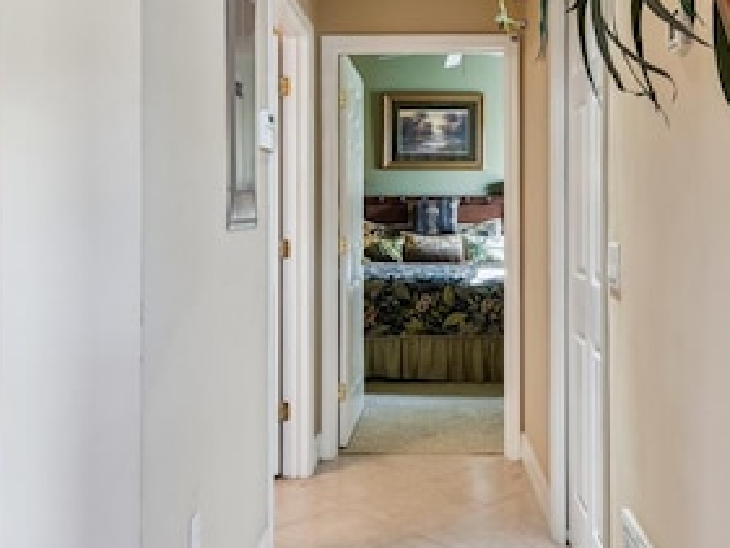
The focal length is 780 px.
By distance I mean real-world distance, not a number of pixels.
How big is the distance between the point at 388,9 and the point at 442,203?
3.56 meters

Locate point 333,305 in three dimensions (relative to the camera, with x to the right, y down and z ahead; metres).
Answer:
(-0.14, 0.14, 3.76)

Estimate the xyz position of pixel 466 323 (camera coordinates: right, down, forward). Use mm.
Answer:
(690, 316, 5231)

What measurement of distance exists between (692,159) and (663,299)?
314 mm

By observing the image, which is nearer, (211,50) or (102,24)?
(102,24)

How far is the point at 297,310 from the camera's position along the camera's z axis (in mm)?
3538

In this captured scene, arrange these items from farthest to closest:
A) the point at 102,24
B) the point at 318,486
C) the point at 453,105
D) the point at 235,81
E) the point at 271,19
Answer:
the point at 453,105
the point at 318,486
the point at 271,19
the point at 235,81
the point at 102,24

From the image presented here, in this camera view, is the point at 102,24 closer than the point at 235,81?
Yes

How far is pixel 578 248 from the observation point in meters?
2.61

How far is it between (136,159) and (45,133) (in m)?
0.18

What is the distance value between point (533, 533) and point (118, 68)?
2.31 metres

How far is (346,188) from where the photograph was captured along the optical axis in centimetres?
389

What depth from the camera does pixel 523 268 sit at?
3.56 m

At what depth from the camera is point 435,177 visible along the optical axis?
7250 mm

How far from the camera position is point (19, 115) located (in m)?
1.49

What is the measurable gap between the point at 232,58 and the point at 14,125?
754 mm

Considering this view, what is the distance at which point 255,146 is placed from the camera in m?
2.44

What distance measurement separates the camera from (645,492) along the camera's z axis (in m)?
1.61

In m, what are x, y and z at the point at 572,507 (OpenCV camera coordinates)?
(0.74, 0.82, 2.80)

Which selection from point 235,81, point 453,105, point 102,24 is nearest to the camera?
point 102,24

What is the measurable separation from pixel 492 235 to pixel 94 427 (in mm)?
5538

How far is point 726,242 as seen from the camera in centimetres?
112
